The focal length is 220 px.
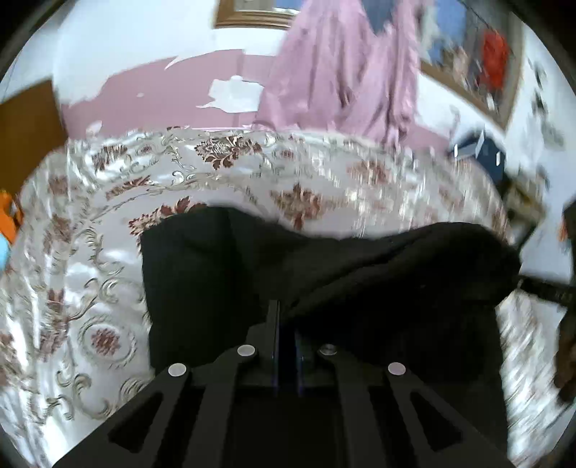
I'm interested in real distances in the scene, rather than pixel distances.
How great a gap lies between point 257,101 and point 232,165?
0.446 m

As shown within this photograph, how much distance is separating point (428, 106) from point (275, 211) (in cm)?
101.3

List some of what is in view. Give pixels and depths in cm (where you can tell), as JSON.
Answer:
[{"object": "large black garment", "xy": [324, 266]}, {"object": "floral bedspread", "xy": [216, 169], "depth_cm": 55.1}]

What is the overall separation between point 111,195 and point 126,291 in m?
0.379

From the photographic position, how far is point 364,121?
780 millimetres

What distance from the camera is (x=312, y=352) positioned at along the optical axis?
0.251 ft

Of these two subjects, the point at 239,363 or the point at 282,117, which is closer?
the point at 239,363

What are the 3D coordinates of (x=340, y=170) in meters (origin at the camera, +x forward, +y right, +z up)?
(0.621, 0.169, 0.239)

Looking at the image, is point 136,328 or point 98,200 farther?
point 98,200

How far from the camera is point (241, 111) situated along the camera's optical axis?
0.790 meters

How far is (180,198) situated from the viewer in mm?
360

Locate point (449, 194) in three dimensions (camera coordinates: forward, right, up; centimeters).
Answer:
(72.9, 70.8, 24.1)

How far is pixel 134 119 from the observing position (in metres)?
0.708

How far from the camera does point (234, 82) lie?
2.265ft

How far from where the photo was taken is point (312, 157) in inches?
24.42

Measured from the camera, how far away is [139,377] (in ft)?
0.548

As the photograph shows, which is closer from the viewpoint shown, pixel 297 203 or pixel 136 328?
pixel 136 328

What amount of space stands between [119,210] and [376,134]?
38.09 inches
